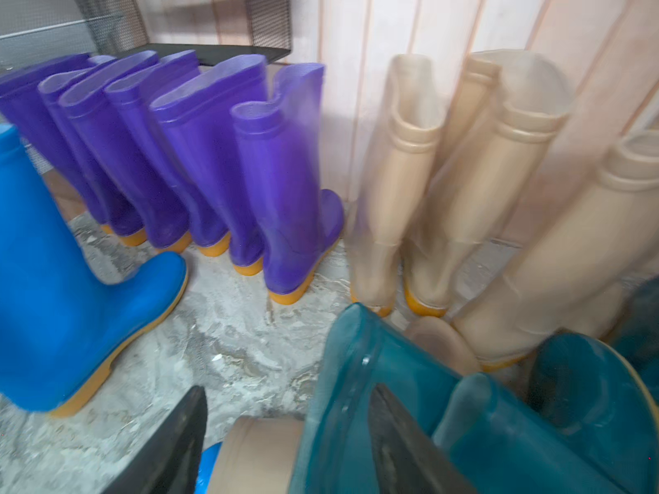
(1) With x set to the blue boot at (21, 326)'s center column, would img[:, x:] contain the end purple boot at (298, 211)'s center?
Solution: yes
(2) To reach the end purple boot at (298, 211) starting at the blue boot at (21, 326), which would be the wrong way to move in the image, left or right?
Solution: left
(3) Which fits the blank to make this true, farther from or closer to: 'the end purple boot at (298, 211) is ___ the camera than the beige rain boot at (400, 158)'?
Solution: farther from
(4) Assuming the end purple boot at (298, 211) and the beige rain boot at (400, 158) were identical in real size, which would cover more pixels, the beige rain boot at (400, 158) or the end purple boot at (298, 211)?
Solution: the beige rain boot
